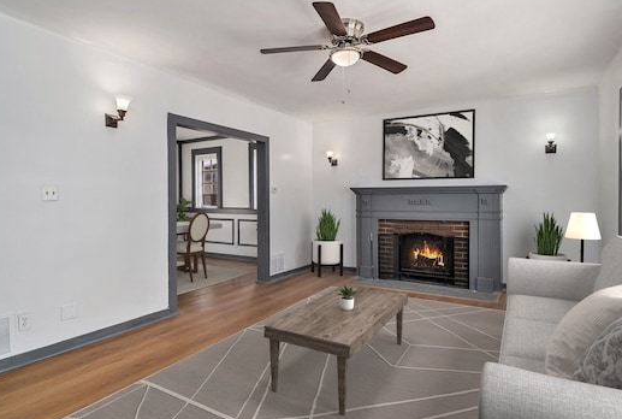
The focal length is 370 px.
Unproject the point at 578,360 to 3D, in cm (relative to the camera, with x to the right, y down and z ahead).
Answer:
(100, 57, 143)

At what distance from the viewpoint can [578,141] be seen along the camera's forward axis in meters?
4.52

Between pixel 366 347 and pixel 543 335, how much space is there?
126 centimetres

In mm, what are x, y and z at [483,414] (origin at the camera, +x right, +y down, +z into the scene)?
(473, 567, 1041)

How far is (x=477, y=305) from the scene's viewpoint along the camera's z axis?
166 inches

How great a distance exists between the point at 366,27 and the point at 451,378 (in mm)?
2504

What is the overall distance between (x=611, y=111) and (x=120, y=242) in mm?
4905

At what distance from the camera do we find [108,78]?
310cm

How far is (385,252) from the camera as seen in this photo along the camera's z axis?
18.3 feet

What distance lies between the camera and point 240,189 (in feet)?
23.0

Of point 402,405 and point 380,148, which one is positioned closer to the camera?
point 402,405

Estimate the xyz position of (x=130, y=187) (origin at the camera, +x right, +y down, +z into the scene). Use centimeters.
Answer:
(-165, -20, 328)

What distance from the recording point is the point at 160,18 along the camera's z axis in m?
2.56

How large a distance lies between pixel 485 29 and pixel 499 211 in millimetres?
2658

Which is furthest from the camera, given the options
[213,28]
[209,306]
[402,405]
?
[209,306]

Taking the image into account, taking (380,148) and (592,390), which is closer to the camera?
(592,390)

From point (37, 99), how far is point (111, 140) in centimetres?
61

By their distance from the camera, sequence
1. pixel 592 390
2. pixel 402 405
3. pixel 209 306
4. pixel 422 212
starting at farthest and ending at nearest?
pixel 422 212
pixel 209 306
pixel 402 405
pixel 592 390

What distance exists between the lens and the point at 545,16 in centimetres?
266

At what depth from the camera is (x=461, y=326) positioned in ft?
11.3

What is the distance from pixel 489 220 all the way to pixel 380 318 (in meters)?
3.09

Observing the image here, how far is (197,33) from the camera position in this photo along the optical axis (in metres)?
2.78

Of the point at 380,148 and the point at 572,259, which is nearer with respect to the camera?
the point at 572,259
